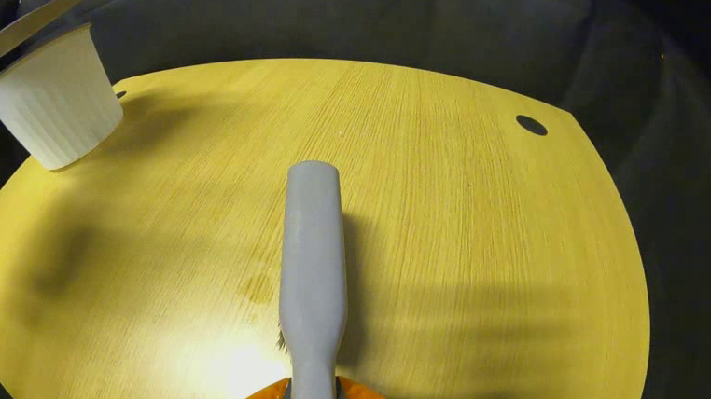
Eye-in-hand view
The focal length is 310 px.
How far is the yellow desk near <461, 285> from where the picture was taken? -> 6.9 inches.
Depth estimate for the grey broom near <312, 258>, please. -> 4.9 inches.
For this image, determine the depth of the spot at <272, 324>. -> 5.9 inches.
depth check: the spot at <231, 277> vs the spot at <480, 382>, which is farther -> The spot at <231, 277>.
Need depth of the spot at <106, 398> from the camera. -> 3.8 inches.
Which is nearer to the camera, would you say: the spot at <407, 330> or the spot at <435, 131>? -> The spot at <407, 330>.
